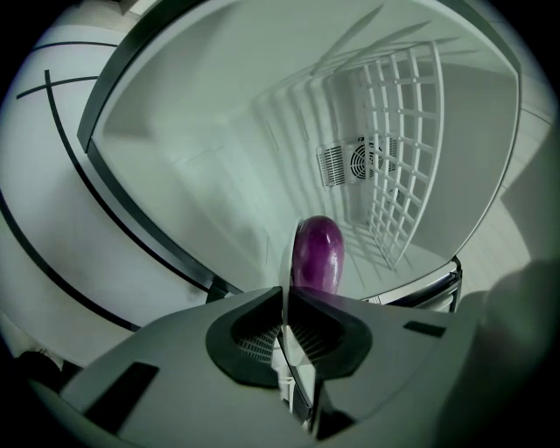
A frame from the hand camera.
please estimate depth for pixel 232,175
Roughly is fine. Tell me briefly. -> Close to 20cm.
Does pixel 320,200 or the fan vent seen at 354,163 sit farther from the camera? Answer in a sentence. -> Pixel 320,200 is further.
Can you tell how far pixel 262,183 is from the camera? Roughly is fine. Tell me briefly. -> Roughly 28cm.
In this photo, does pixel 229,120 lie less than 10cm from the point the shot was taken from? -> no
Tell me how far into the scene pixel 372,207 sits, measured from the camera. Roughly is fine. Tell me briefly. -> Close to 27cm.
